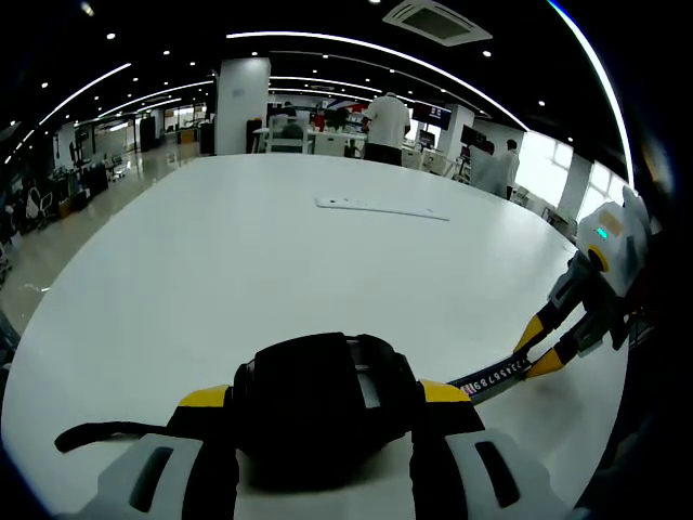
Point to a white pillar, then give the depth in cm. x=240, y=103, 351.1 centimetres
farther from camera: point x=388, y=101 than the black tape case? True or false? True.
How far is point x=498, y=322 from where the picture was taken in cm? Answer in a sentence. The depth is 21.6 centimetres.
